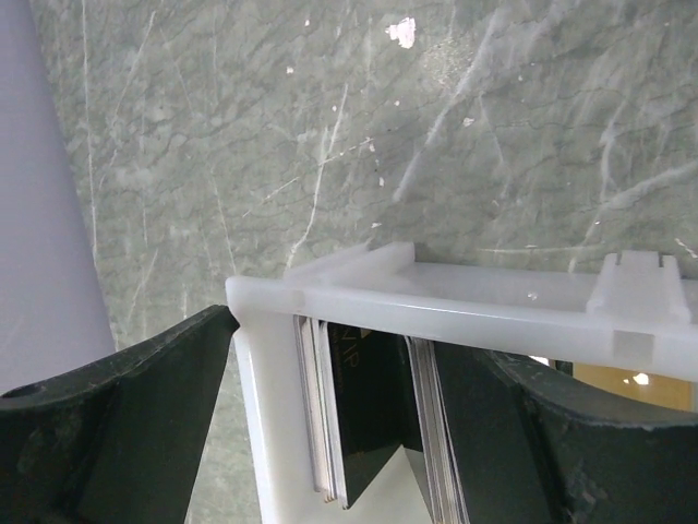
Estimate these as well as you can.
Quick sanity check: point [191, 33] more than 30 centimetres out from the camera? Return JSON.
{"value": false}
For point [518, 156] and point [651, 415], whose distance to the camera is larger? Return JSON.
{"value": "point [518, 156]"}
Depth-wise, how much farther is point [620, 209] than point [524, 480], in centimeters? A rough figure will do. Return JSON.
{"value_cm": 7}
